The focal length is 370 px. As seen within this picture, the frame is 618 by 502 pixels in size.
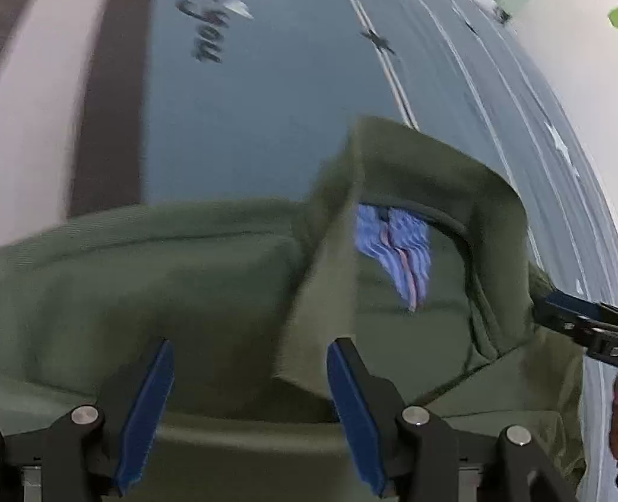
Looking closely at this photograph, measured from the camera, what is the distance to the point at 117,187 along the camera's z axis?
0.507 ft

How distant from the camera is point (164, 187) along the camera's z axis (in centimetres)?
16.6

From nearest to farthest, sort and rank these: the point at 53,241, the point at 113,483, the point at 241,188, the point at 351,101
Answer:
the point at 113,483
the point at 53,241
the point at 241,188
the point at 351,101

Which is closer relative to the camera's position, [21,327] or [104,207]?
[21,327]

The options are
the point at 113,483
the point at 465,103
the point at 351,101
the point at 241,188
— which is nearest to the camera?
the point at 113,483

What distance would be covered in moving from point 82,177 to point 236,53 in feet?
0.46

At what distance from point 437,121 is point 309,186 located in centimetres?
17.8

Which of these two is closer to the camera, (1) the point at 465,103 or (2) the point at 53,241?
(2) the point at 53,241

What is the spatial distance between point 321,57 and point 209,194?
16.5 centimetres

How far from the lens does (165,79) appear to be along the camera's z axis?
188mm

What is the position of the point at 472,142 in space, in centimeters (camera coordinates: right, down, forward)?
(16.7, -10.9, 33.1)

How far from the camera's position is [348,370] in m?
0.09

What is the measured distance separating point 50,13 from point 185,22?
0.10m

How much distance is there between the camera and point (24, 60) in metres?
0.14

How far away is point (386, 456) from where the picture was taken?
0.07 metres

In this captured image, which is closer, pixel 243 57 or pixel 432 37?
pixel 243 57

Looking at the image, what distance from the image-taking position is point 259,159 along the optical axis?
0.653 feet

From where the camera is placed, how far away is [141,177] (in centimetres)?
16.2

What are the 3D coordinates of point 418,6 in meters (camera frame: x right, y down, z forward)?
(0.169, -0.347, 0.423)

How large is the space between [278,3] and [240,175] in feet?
0.65

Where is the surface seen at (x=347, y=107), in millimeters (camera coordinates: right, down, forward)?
(31, -106, 255)

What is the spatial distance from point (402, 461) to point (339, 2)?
0.40 meters

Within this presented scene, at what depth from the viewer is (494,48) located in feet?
1.74
